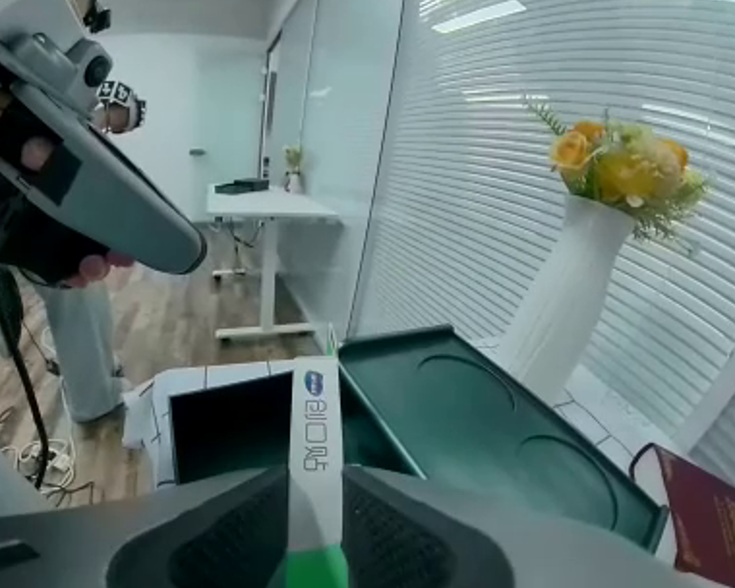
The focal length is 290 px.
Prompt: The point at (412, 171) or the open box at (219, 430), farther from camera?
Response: point at (412, 171)

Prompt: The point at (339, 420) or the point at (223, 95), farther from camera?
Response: point at (223, 95)

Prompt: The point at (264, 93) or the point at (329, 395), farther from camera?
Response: point at (264, 93)

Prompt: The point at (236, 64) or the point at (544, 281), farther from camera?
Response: point at (236, 64)

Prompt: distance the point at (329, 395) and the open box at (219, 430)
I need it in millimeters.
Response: 127

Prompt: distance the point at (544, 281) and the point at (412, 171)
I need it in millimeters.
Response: 738

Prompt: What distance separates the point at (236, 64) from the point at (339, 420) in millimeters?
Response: 4343

